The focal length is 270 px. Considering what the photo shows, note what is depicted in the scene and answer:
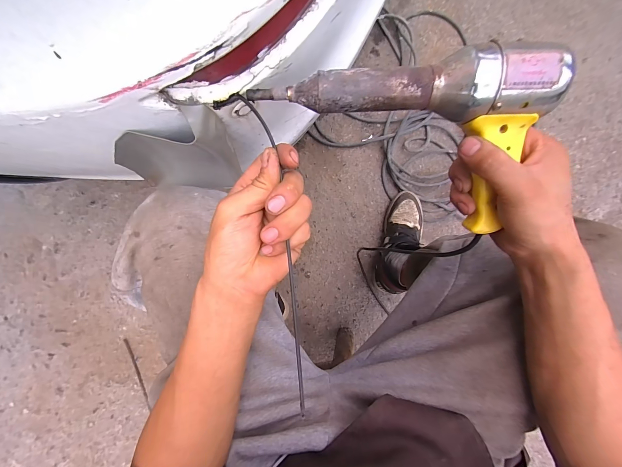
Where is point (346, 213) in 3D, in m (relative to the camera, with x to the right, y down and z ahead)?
(0.102, -0.055, 0.757)

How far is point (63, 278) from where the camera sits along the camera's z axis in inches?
34.10

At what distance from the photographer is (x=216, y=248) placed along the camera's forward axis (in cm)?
20.3

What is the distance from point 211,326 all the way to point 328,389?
223 mm

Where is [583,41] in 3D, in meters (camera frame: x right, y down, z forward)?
(0.688, -0.484, 0.677)

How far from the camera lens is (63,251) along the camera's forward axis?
2.845 feet

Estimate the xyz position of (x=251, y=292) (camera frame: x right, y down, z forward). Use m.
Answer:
(-0.048, 0.048, 0.218)

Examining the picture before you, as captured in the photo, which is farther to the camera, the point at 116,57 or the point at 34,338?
the point at 34,338

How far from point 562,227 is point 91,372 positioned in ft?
3.90

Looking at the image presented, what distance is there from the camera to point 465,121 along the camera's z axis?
0.716 ft

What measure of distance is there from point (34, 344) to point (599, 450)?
133.1cm

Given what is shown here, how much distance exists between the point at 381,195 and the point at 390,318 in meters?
0.40

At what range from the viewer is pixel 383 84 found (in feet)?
0.67

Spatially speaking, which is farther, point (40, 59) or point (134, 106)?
point (134, 106)

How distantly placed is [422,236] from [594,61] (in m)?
0.61

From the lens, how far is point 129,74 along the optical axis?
0.557 feet

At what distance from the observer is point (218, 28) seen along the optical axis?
165 millimetres

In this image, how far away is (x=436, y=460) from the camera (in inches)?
10.80

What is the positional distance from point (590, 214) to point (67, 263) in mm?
1504

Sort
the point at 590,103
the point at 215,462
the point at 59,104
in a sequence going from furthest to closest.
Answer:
the point at 590,103, the point at 215,462, the point at 59,104

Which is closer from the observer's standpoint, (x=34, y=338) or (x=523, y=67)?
(x=523, y=67)

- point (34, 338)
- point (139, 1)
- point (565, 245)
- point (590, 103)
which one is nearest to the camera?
point (139, 1)

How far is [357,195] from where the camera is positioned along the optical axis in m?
0.75
